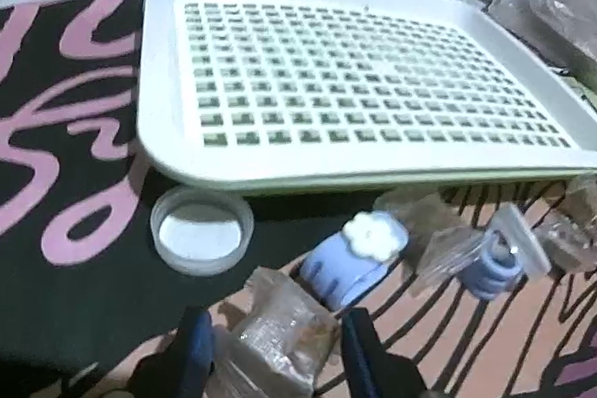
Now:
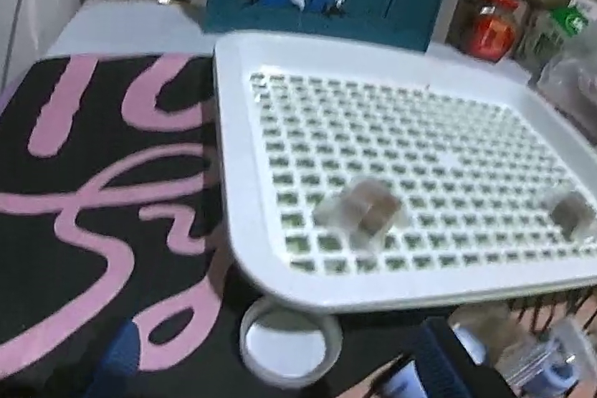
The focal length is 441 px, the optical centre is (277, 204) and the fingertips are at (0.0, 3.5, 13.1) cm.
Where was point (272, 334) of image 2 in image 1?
[187, 225]
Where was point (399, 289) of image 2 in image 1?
[314, 168]
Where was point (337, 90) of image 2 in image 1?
[271, 12]
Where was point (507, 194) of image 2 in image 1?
[445, 99]
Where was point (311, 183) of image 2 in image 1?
[235, 89]
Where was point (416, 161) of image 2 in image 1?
[347, 69]
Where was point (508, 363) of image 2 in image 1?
[439, 248]
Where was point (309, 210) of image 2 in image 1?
[229, 111]
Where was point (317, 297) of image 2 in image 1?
[223, 176]
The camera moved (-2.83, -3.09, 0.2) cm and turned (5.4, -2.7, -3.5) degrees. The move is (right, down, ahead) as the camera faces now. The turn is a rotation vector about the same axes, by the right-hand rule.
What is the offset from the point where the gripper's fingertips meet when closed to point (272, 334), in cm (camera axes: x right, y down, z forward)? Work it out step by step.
In image 1: (187, 225)
Lens distortion: small
Corrected for the turn = (187, 225) rotated by (-5.4, 2.7, 3.5) degrees = (205, 262)
Disparity in y = 262 − 334 = -72 px
Pixels from centre = 262 − 204 = 58 px
Depth = (focal length × move down − pixels from centre × move ahead) / disparity = (441 × (-3.09) − 58 × 0.2) / (-72) = (-1362.69 − 11.6) / (-72) = -1374.29 / (-72) = 19.1 cm
Right of the camera ≈ -0.2 cm
Down from the camera ≈ 5.8 cm
Offset = (right, down, depth) − fingertips = (-0.2, 5.8, 19.1) − (0.0, 3.5, 13.1) = (-0.2, 2.3, 6.0) cm
Between the fingers? no
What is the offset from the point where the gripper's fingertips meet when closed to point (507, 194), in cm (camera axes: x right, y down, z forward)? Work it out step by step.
In image 1: (445, 99)
Lens distortion: too large to triangulate
Depth by eye ≈ 27.4 cm
Right of the camera ≈ 15.8 cm
Down from the camera ≈ -0.6 cm
Offset = (right, down, depth) − fingertips = (15.8, -0.6, 27.4) − (0.0, 3.5, 13.1) = (15.8, -4.1, 14.3) cm
Between the fingers? no
